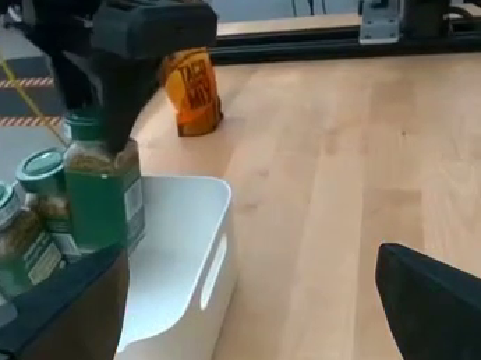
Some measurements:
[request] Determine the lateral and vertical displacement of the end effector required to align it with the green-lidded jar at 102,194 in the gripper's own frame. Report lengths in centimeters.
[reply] left 8.5; down 5.4
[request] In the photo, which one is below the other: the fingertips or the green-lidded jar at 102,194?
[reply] the fingertips
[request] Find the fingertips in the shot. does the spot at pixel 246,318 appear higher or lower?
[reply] lower
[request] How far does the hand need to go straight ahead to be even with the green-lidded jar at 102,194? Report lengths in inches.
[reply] 7.8
